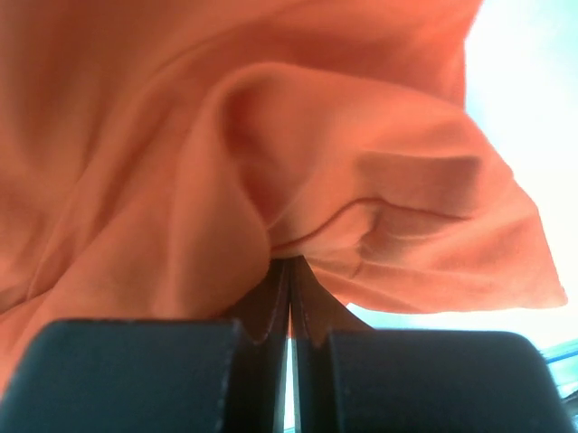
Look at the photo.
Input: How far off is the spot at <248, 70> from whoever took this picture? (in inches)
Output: 3.6 inches
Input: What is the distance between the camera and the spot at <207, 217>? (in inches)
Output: 4.3 inches
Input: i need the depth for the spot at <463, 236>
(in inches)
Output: 5.0 inches
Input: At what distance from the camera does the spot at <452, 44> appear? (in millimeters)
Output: 98 millimeters
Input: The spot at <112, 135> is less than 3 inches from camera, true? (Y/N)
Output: N
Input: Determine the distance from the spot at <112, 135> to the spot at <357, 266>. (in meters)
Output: 0.096 meters
